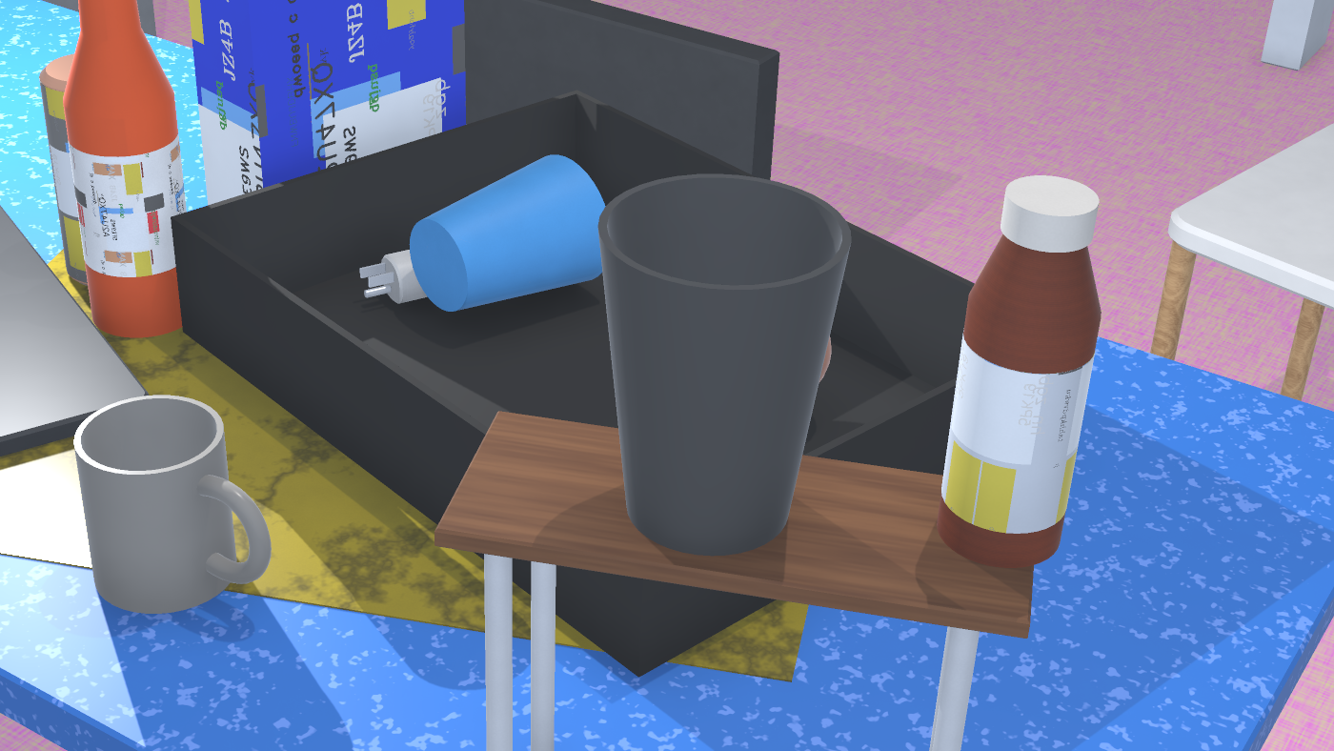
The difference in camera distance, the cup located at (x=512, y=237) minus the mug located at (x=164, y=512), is 0.232 m.
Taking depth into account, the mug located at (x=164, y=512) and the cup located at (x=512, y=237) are 0.305 m apart.
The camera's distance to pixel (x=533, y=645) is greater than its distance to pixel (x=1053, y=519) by 0.121 m.
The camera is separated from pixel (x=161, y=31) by 3.622 m.
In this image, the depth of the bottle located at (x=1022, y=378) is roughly 0.626 m.
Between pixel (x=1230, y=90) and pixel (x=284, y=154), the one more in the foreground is pixel (x=284, y=154).
